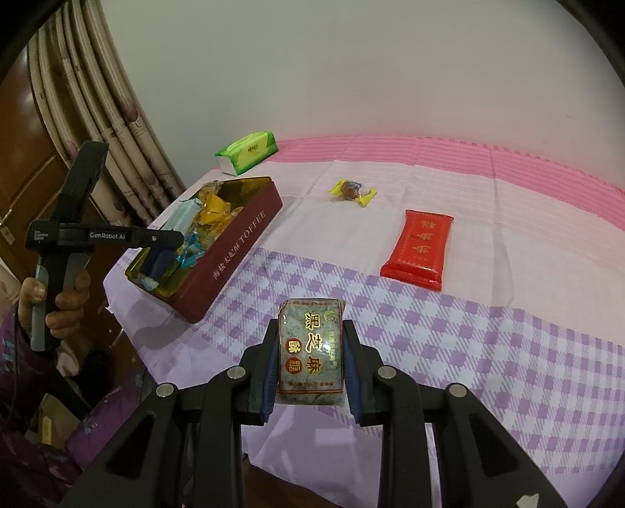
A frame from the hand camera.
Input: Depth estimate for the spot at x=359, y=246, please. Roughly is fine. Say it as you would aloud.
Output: Two hundred sixty-eight millimetres.
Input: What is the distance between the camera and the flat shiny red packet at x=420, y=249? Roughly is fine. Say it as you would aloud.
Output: Two hundred twenty-seven millimetres.
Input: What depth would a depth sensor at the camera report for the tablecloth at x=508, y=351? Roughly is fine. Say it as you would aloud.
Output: One hundred thirty-eight millimetres.
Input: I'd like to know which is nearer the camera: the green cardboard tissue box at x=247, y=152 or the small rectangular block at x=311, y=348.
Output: The small rectangular block.
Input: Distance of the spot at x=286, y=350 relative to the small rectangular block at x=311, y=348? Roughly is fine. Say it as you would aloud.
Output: Eleven millimetres.
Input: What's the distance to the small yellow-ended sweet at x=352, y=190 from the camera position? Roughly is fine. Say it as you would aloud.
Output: Three hundred twenty-three millimetres.
